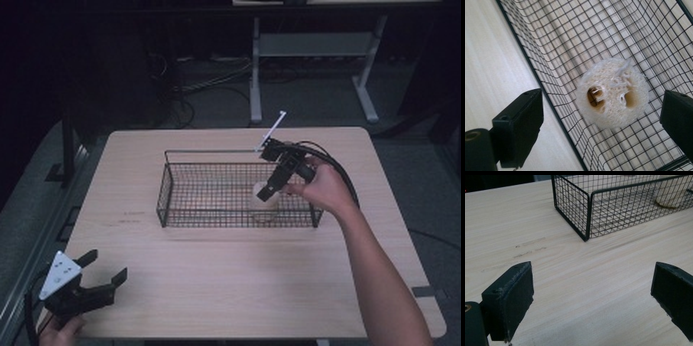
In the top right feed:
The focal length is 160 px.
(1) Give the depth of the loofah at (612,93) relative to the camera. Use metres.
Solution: 0.133 m from the camera.
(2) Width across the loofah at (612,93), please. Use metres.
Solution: I'd estimate 0.063 m.
